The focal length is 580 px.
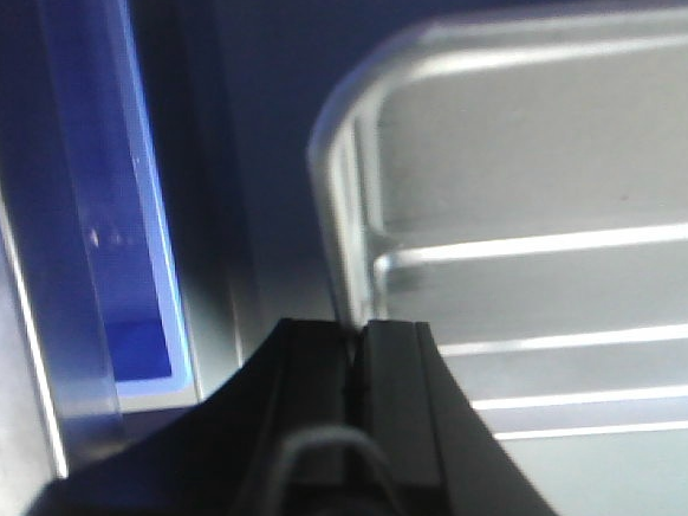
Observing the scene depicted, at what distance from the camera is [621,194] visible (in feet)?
0.481

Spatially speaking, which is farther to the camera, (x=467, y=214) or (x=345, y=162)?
(x=467, y=214)

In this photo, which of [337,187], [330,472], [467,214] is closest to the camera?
[330,472]

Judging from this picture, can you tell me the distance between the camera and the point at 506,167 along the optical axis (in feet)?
0.452

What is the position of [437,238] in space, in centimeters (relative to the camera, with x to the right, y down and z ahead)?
(2.3, -0.5, 14.4)

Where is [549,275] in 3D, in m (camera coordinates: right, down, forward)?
(0.054, 0.004, 0.155)

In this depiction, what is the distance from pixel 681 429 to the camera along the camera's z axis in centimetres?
20.1

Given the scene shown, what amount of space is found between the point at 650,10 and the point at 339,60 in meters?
0.075

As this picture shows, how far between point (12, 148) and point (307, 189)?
8.1 centimetres

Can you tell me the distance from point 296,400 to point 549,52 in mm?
92

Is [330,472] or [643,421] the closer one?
[330,472]

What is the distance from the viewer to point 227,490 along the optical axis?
63mm

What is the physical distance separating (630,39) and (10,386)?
14.1cm

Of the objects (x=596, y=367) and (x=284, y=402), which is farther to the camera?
(x=596, y=367)

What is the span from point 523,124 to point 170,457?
103 millimetres

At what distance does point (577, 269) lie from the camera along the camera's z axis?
156mm

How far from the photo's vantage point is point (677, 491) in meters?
0.215

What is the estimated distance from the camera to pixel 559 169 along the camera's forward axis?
0.141m

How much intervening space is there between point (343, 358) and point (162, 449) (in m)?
0.036

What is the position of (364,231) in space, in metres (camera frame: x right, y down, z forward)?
(0.005, -0.006, 0.135)

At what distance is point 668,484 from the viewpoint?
214 millimetres

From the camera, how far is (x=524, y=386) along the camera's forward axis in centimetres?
17.9

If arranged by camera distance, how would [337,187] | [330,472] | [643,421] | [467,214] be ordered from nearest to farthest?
[330,472] < [337,187] < [467,214] < [643,421]
